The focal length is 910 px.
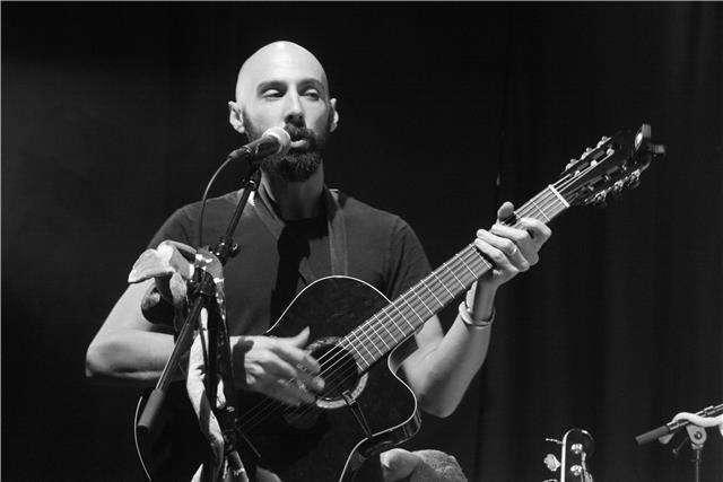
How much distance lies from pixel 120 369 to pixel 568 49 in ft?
8.20

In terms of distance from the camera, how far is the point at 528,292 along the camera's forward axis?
393 cm

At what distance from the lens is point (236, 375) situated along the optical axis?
7.32 feet

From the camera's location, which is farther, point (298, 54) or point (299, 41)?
point (299, 41)

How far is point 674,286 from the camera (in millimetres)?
3695

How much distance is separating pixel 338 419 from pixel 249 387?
0.24 m

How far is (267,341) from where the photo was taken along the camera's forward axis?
7.29 feet

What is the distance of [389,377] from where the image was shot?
2312 millimetres

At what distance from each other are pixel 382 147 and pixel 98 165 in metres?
1.31

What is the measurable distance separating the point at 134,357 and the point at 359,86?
7.20ft

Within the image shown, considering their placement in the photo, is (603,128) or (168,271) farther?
(603,128)

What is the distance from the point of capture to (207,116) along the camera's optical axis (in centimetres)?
420

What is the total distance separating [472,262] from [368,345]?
1.11 feet

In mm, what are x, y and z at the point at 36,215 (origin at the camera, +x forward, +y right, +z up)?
(4184, -1492, 119)

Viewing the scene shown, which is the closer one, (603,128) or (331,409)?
(331,409)

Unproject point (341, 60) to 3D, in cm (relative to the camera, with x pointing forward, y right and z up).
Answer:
(422, -9, 84)

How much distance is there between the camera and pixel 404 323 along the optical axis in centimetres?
234

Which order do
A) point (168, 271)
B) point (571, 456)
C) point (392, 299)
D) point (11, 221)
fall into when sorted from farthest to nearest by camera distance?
point (11, 221) > point (571, 456) > point (392, 299) > point (168, 271)

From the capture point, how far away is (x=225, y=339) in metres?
2.01

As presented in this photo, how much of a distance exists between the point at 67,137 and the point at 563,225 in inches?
89.9

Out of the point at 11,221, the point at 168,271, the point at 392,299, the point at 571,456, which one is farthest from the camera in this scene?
the point at 11,221

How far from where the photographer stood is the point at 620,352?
148 inches

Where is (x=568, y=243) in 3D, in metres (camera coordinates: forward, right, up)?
(3.88, 0.88, -0.01)
